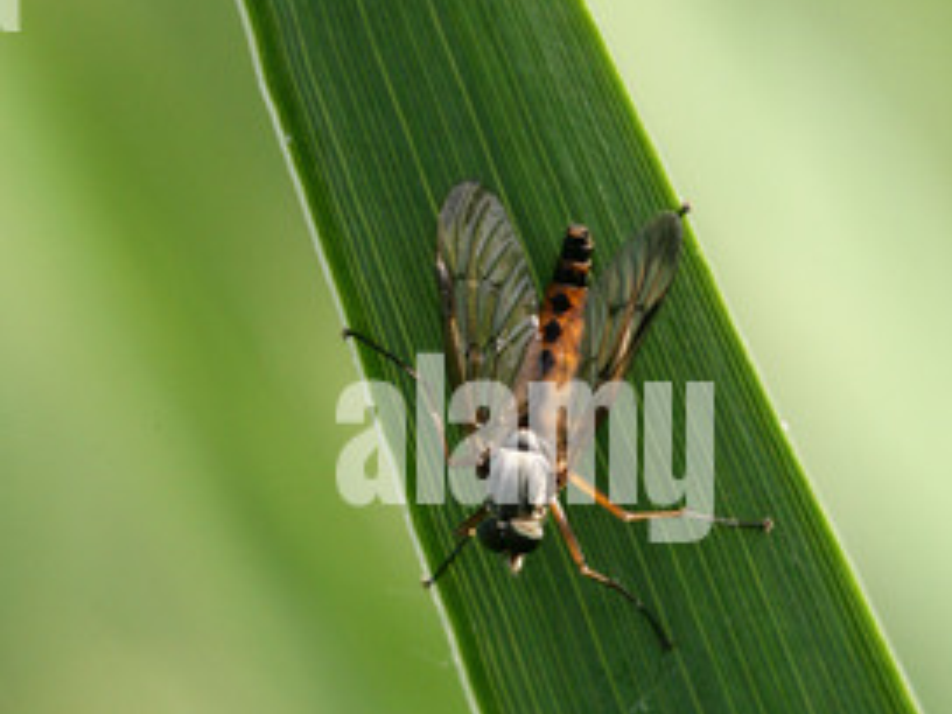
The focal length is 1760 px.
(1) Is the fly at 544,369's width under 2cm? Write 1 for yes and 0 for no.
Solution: 1
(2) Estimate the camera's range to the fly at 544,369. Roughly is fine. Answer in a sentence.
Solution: From where the picture was taken, the fly at 544,369 is about 6cm away.
